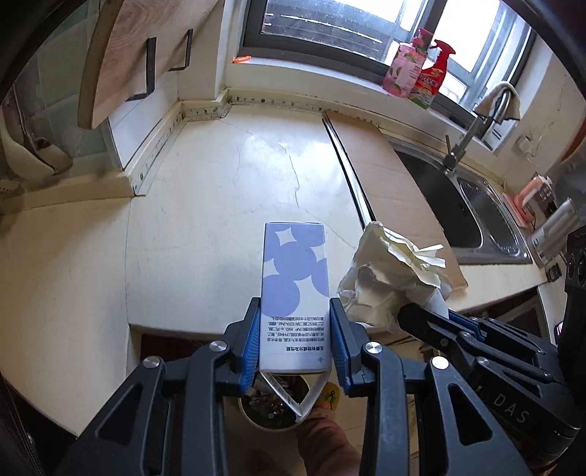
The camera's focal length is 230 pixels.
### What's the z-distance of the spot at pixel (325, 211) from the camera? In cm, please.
Estimated at 31.7 cm.

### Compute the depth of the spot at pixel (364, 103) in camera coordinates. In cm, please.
I'd say 51.8 cm.

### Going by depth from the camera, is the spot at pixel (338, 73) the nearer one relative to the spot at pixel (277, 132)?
No.

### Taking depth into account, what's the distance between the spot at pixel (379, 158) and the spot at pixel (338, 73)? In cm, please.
Straight line: 31.9 cm.

